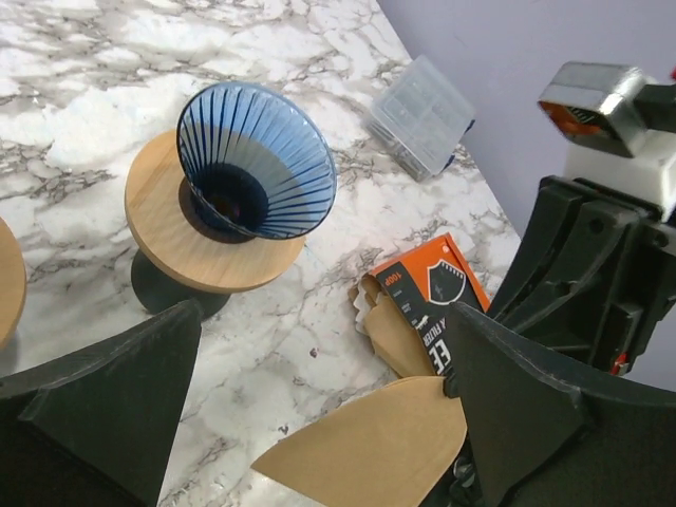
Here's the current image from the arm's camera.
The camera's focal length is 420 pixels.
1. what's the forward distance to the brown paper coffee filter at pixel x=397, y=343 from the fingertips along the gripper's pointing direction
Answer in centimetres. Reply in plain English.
Close to 13.0 centimeters.
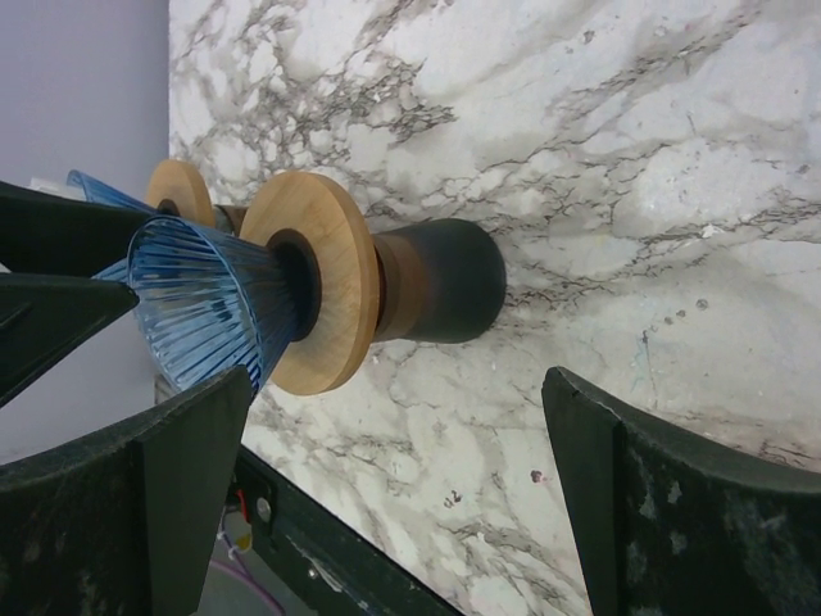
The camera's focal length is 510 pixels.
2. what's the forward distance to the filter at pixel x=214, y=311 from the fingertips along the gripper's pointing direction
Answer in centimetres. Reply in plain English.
Close to 8.8 centimeters.
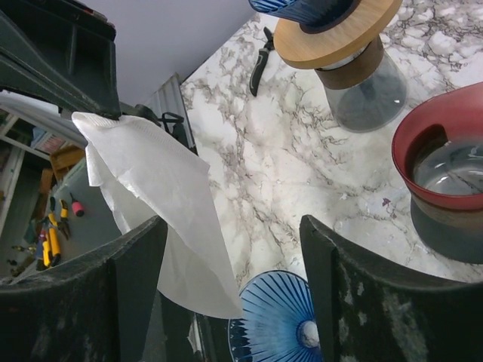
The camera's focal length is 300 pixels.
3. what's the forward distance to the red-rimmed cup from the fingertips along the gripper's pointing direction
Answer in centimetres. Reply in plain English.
Close to 7.9 centimeters.
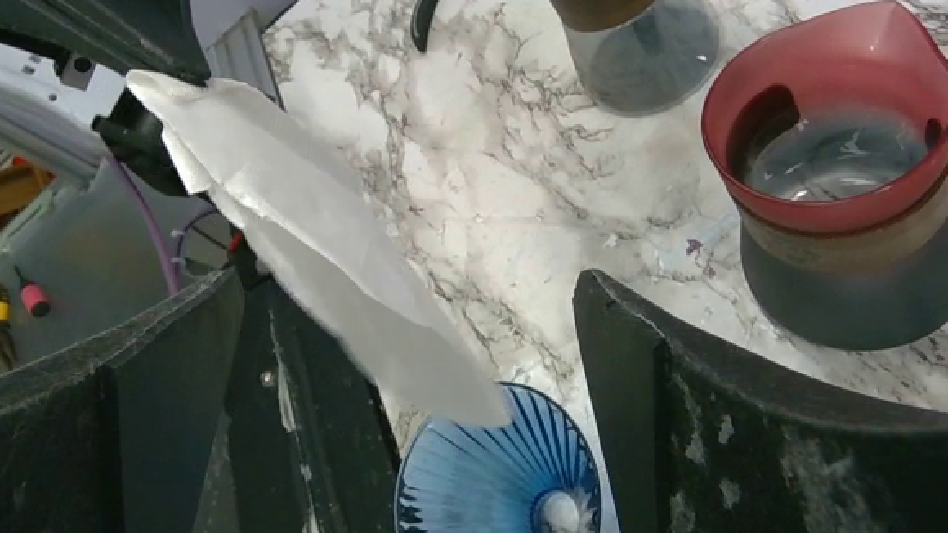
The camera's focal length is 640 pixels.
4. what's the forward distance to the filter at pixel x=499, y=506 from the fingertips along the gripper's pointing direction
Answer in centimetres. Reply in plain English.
Close to 0.6 centimeters.
